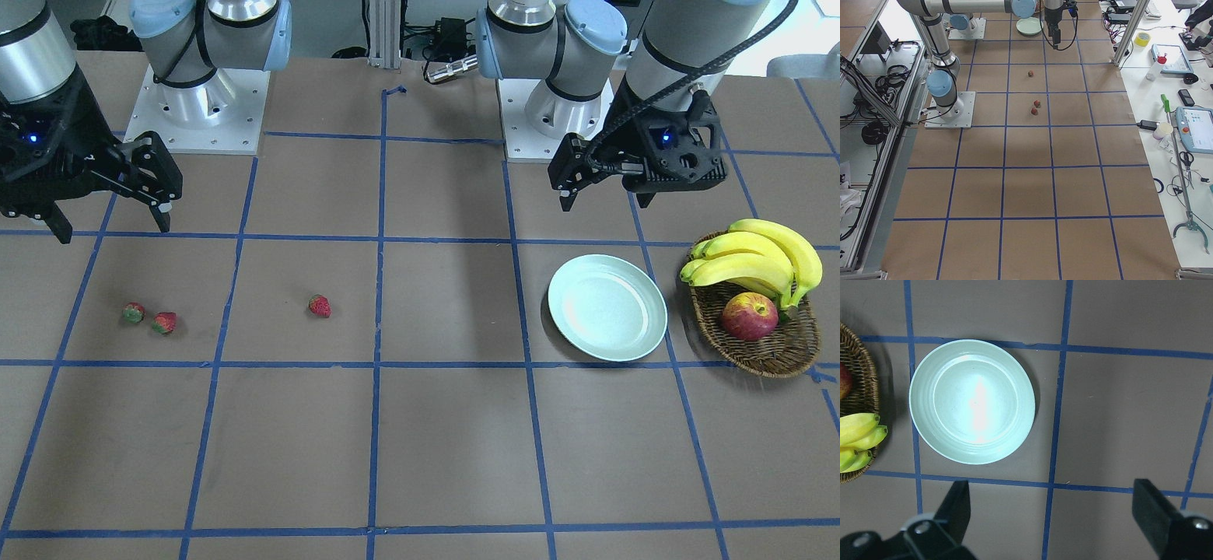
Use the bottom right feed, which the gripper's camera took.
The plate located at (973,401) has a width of 8 in.
